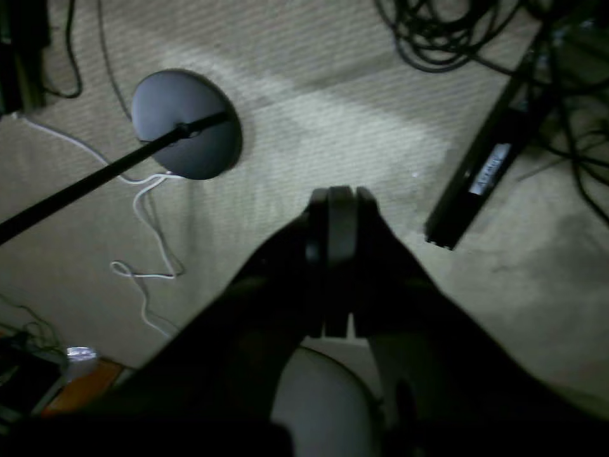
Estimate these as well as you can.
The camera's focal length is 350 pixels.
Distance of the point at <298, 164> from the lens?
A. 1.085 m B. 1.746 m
A

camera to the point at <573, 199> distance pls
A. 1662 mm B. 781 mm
B

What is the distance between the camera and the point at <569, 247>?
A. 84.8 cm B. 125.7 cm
A

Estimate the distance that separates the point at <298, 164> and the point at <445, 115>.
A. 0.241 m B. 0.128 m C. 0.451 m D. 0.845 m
C

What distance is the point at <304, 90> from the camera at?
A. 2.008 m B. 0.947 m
B

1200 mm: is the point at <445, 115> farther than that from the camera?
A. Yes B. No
B

